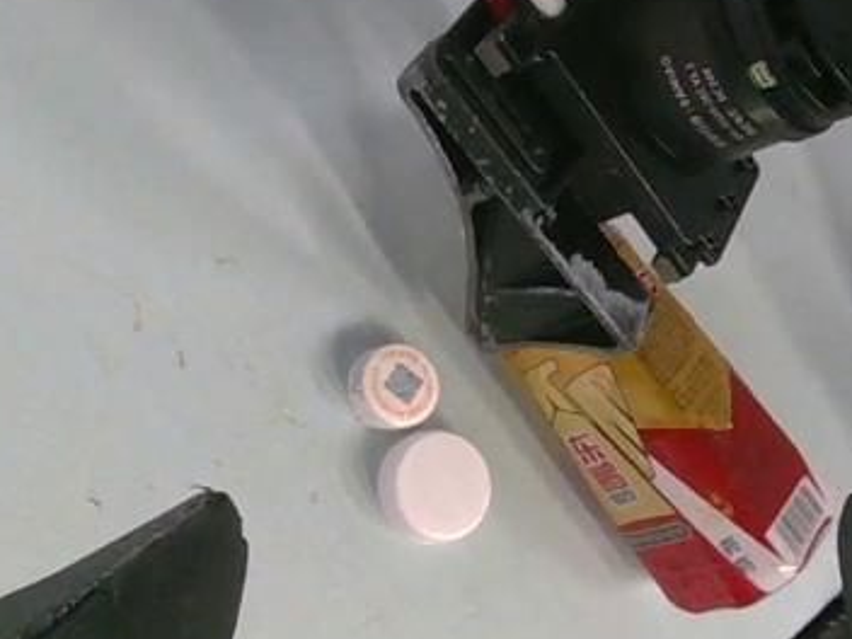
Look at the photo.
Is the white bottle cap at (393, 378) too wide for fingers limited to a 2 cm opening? Yep
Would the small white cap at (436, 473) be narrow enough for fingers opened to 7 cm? Yep
